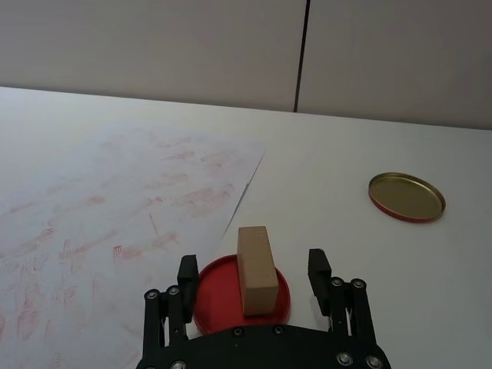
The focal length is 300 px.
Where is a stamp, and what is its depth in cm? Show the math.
Pixel: (256, 269)
Edges: (252, 226), (262, 314)
Size in the image = √((262 - 252)² + (314 - 226)²) = 89 px
Physical size ≈ 5.3 cm
Depth = focal length · physical size / size in the image = 300 · 5.3 / 89 = 17.9 cm
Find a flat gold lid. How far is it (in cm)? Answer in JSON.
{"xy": [405, 197], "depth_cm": 28.5}
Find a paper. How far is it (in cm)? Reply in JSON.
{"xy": [115, 215], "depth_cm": 25.9}
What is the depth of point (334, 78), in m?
0.39
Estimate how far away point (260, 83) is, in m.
0.41
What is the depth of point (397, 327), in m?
0.19
